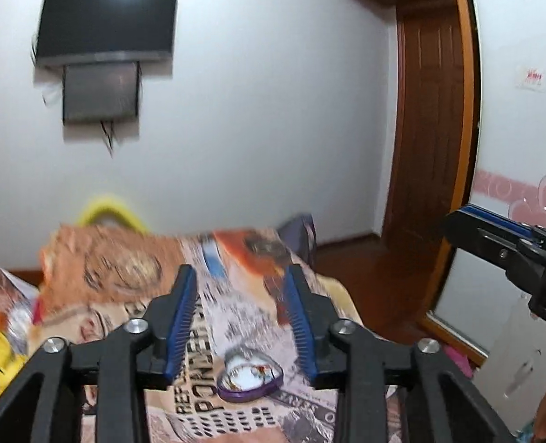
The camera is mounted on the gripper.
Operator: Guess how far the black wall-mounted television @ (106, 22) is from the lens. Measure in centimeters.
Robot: 96.6
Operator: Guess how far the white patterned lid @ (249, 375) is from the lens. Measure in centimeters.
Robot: 40.3
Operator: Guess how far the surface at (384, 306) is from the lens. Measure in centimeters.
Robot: 158.5
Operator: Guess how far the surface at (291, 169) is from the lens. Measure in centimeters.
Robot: 184.1
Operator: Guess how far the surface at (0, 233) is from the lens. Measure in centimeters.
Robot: 105.1
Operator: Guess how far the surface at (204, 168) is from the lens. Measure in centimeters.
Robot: 155.9
